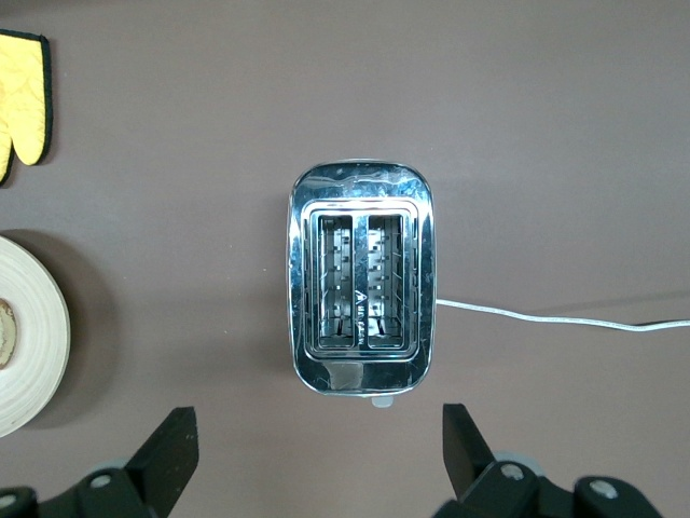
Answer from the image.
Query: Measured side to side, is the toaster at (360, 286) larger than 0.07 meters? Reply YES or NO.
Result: YES
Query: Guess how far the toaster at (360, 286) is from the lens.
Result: approx. 43.8 centimeters
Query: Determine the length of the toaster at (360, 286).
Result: approx. 24.6 centimeters
